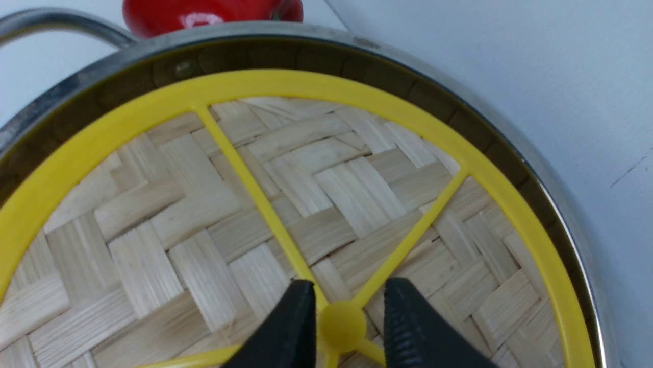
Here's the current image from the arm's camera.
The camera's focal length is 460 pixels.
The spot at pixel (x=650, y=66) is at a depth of 20.1 cm.
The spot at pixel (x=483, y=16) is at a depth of 26.1 cm.
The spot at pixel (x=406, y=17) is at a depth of 30.0 cm.
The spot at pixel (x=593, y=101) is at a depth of 23.4 cm.
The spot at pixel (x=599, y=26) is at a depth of 21.1 cm.
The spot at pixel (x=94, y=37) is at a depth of 22.5 cm.
